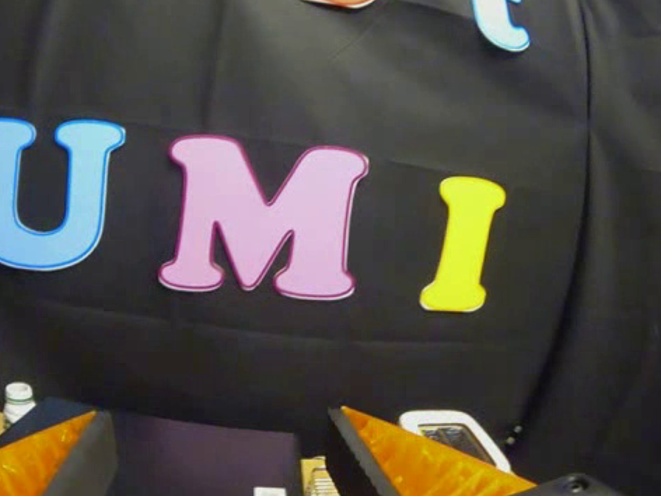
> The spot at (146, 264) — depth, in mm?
Around 783 mm
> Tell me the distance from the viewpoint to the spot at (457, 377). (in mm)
Around 976 mm
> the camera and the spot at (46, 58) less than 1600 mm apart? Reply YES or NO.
YES
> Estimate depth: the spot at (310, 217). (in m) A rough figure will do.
Around 0.85 m
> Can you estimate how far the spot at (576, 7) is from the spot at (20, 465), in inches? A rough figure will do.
Around 57 in
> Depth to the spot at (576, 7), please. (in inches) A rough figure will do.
Around 38 in
